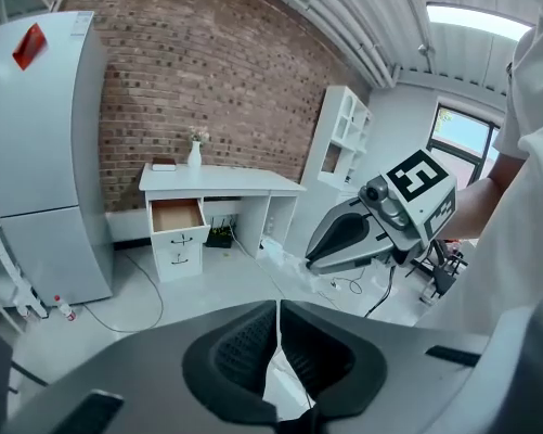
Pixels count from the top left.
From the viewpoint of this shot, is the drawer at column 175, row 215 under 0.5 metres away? no
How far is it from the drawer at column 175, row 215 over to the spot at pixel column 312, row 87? about 2.60 metres
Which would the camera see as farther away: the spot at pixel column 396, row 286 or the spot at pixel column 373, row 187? the spot at pixel column 396, row 286
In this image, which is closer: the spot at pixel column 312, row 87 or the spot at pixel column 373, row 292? the spot at pixel column 373, row 292
